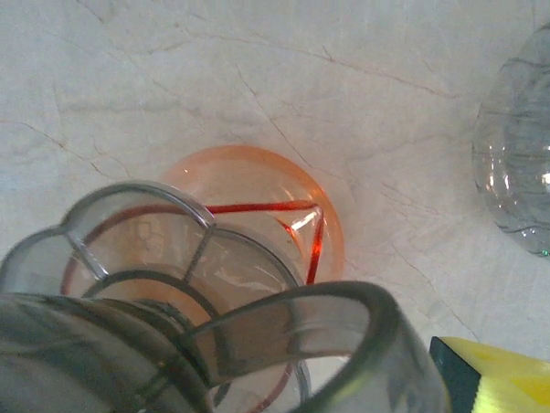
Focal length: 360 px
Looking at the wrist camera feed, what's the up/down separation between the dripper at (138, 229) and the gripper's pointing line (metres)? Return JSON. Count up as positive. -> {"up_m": 0.027}
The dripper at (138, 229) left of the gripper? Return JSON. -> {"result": true}
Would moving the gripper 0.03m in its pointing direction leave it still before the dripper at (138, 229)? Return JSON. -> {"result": false}
